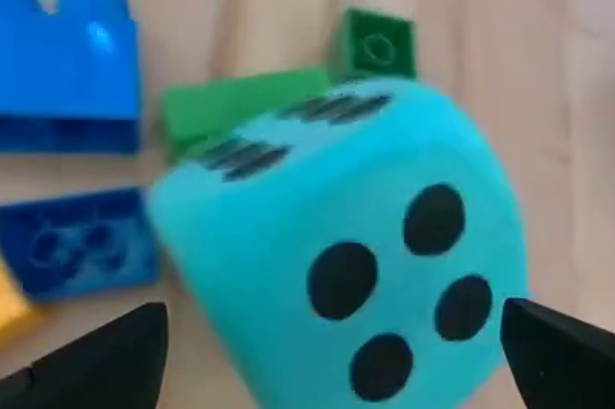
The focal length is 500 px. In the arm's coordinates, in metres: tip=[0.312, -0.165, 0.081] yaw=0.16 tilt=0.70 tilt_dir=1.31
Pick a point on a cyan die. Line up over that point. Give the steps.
Cyan die: pixel (345, 349)
Where the gripper would land: (320, 319)
Gap right in the picture ~ 0.008 m
Gap up in the picture ~ -0.006 m
Picture right, in the arm's axes = (cos(yaw), sin(yaw)) = (cos(0.16), sin(0.16)) = (0.987, 0.159)
Picture up, in the arm's axes = (-sin(yaw), cos(yaw)) = (-0.159, 0.987)
Move = gap right * picture right + gap up * picture up = 0.008 * (0.987, 0.159) + (-0.006) * (-0.159, 0.987) = (0.009, -0.005) m
Target = tip + move = (0.312, -0.165) + (0.009, -0.005) = (0.321, -0.170) m
Distance to move = sqrt(0.009**2 + (-0.005)**2) = 0.010 m
Lined up before the move (within 0.02 m)? 0.010 < 0.02, so yes
